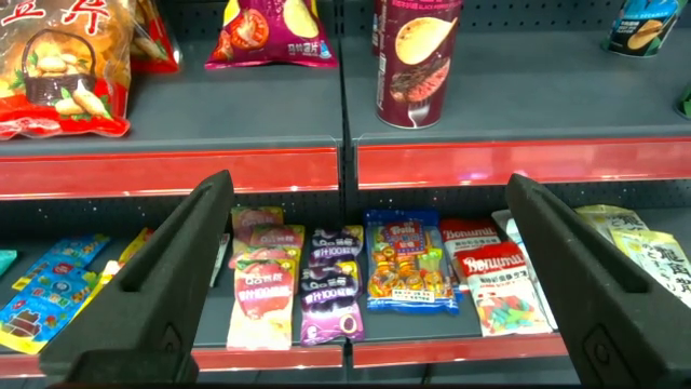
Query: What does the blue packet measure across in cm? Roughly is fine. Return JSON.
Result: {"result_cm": 15}
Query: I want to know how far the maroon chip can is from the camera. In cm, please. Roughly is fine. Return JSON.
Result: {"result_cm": 30}
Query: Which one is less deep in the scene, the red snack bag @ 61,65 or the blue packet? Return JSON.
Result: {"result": "red snack bag"}
